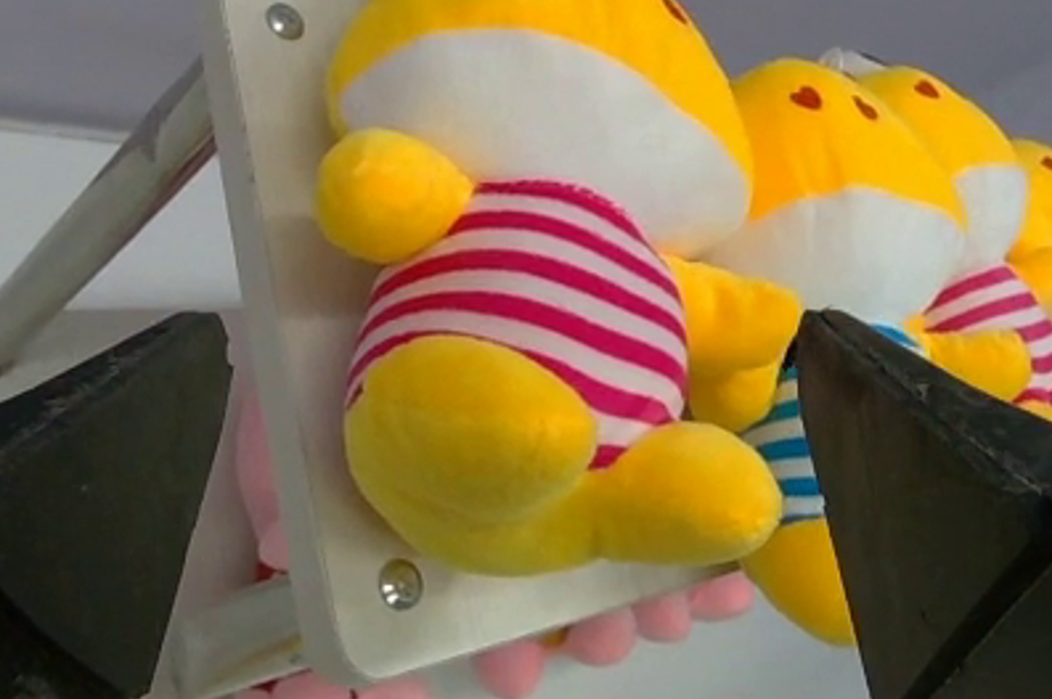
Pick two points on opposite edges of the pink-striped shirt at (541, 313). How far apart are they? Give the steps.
Real span ≈ 7.4 cm
Endpoints: (386, 273), (686, 351)
Span in the image = √((686 − 386)² + (351 − 273)²) = 310 px
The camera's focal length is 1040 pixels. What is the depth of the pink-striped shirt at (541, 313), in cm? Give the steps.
Distance from the camera = focal length × real span / span in the image = 1040 × 7.4 / 310 = 24.8 cm
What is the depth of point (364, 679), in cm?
23.6
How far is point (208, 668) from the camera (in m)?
0.301
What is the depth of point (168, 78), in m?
0.610
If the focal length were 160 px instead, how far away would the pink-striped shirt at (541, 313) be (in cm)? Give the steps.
Distance from the camera = focal length × real span / span in the image = 160 × 7.4 / 310 = 3.8 cm
